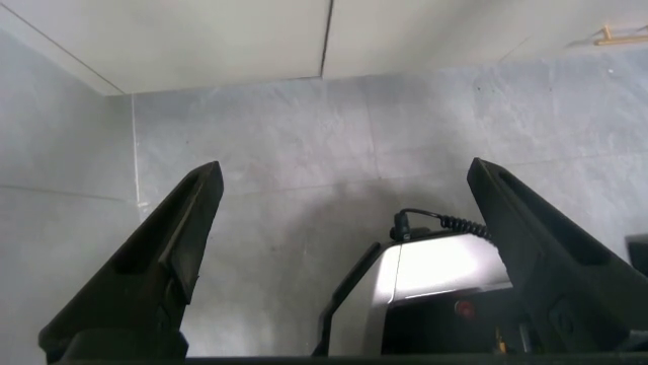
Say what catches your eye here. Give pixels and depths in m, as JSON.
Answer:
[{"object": "grey floor", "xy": [303, 132], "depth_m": 0.796}]

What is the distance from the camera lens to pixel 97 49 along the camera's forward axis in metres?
0.49

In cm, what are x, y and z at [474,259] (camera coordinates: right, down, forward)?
(24.7, 11.7, 53.6)

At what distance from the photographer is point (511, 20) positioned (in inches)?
22.85

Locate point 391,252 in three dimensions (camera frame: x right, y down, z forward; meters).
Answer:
(0.109, 0.105, 0.528)

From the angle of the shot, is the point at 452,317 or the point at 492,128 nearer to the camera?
the point at 452,317

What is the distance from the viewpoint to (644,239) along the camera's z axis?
0.83 m

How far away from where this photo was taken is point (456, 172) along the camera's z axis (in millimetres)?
814

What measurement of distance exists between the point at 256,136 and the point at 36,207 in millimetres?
431

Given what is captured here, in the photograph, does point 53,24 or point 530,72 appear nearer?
point 53,24

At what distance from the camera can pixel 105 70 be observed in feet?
1.82

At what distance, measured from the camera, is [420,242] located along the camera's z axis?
534 mm

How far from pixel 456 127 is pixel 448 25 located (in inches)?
12.30

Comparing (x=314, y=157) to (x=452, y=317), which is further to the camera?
(x=314, y=157)

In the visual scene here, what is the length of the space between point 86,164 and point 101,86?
148 mm

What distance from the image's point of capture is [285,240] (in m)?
0.77

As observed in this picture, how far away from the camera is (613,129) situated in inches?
34.09

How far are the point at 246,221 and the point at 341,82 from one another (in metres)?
0.41
